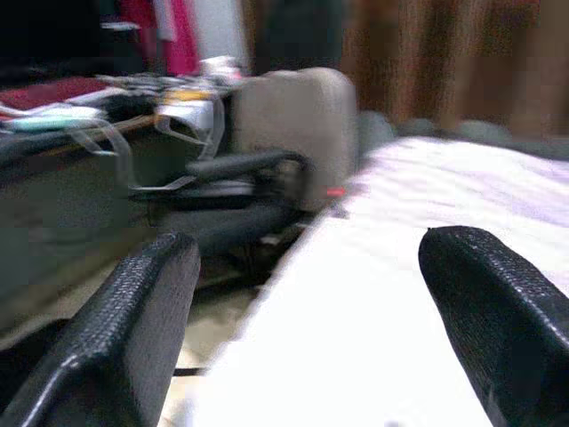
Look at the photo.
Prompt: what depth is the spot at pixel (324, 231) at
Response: about 692 millimetres

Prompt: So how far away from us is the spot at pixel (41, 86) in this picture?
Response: about 904 millimetres

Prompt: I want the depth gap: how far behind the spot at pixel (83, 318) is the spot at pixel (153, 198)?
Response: about 861 millimetres

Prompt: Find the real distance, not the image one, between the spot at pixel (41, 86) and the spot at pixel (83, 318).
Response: about 1078 millimetres

